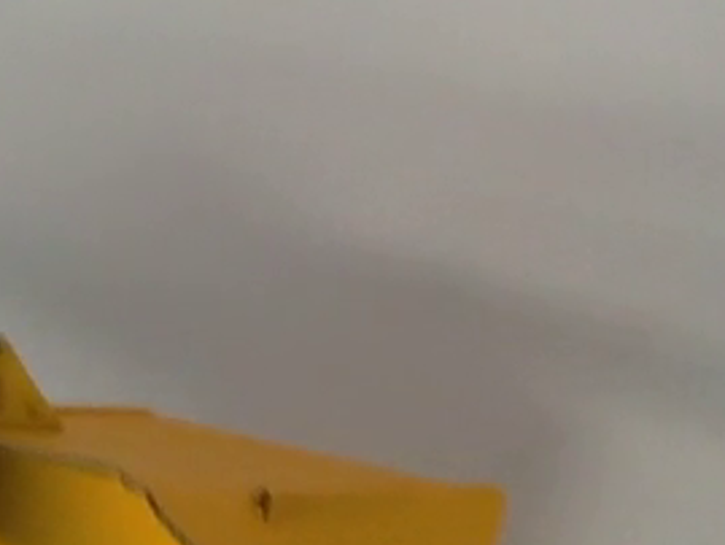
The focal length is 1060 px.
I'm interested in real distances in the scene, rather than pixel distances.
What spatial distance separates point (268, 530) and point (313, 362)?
0.20 m

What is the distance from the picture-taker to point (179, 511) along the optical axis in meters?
0.21

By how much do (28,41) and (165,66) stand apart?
12.9 cm

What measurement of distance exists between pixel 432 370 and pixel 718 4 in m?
0.18

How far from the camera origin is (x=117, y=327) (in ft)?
1.59

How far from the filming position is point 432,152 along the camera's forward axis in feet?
1.47

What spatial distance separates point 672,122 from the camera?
400 millimetres

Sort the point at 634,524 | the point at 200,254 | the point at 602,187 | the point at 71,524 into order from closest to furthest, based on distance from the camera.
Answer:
1. the point at 71,524
2. the point at 634,524
3. the point at 602,187
4. the point at 200,254

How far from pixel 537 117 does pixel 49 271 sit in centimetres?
25.5

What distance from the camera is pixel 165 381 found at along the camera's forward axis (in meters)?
0.46

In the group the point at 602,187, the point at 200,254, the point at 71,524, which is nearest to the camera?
the point at 71,524

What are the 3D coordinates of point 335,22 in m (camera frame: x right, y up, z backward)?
(-0.014, 0.122, -0.512)

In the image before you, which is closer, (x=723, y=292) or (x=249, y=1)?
(x=723, y=292)

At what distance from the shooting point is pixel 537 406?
37.4cm

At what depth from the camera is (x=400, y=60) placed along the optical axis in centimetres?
48.1

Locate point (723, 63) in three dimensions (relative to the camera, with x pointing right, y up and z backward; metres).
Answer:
(0.137, 0.079, -0.402)

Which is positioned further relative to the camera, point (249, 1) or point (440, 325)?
point (249, 1)

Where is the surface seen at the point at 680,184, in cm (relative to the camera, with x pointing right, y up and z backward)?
(11.5, 3.2, -38.7)

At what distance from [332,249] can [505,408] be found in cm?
11.0

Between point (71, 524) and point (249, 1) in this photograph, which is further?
point (249, 1)

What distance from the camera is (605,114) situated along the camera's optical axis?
41.6 cm

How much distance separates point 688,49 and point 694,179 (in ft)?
0.20

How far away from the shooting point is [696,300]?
365 mm
